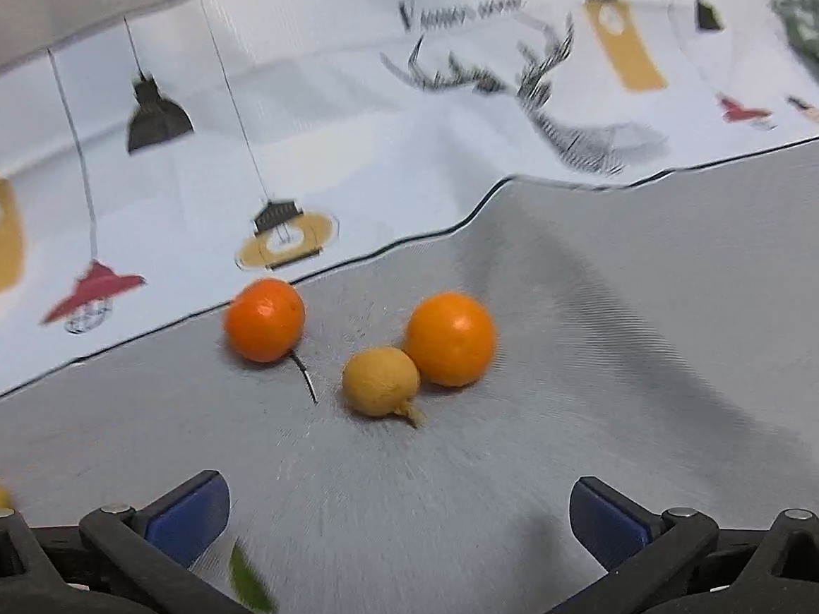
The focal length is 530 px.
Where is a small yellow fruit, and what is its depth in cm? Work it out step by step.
Position in the image: (379, 381)
Edges: (341, 389), (420, 385)
Size in pixels = √((420 - 341)² + (389 - 385)²) = 79 px
Actual size ≈ 3.2 cm
Distance = focal length · actual size / size in pixels = 530 · 3.2 / 79 = 21.5 cm
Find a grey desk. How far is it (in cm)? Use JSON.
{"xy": [724, 376], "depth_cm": 19.0}
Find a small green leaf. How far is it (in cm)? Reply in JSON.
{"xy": [250, 581], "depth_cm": 16.5}
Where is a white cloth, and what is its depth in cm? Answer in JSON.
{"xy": [406, 115], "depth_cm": 39.5}
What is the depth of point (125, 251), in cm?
33.8
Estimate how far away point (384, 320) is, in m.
0.252
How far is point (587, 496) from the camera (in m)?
0.119
